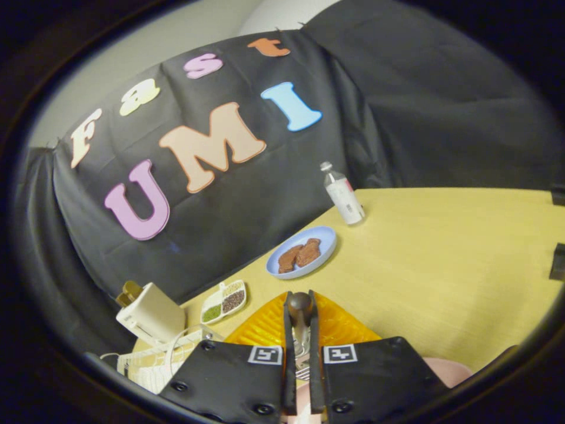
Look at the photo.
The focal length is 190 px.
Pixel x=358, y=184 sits 88.2 centimetres from the camera.
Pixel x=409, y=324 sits 16.4 centimetres from the camera.
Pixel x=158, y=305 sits 38.7 centimetres from the camera.
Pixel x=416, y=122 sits 67.7 centimetres from the camera.
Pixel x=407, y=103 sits 64.7 centimetres from the camera.
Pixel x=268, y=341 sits 7.3 centimetres from the camera.
